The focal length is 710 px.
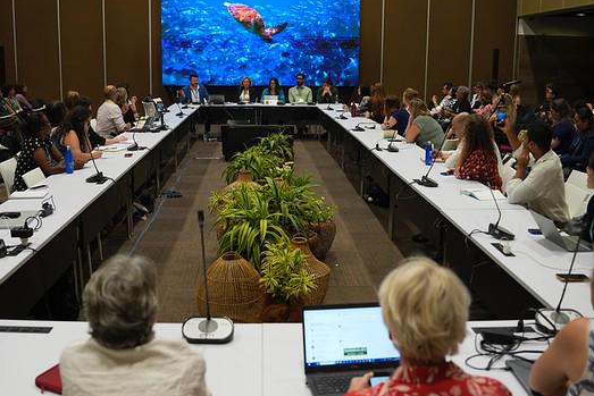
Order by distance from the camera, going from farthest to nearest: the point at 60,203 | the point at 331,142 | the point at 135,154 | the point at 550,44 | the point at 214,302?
the point at 550,44
the point at 331,142
the point at 135,154
the point at 60,203
the point at 214,302

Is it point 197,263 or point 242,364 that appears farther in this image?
point 197,263

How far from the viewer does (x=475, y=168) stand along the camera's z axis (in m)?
5.02

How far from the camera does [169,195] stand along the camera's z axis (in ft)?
24.5

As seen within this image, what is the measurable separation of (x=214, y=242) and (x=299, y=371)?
11.5 feet

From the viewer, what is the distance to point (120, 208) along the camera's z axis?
18.5ft

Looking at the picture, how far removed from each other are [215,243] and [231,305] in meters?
2.13

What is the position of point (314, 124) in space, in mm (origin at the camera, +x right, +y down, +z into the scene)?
(290, -1267, 12199)

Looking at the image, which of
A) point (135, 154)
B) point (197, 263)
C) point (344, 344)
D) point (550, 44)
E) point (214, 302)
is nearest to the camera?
point (344, 344)

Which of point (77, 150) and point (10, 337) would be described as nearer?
point (10, 337)

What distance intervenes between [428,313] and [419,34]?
41.8ft

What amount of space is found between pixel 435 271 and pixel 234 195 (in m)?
2.95

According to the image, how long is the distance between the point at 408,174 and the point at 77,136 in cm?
266

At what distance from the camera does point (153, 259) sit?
5291 mm

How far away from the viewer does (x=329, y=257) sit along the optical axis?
5.41 metres

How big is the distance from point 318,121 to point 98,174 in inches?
274

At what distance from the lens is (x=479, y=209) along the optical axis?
13.8 feet

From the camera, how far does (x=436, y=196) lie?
4571mm

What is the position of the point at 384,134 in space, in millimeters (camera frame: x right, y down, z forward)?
(899, -656, 7351)

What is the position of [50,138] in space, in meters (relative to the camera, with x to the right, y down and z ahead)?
(-1.93, -0.46, 5.49)

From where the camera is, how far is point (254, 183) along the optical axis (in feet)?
16.4

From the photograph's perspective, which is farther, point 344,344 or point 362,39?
point 362,39

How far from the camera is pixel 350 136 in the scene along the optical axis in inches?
329
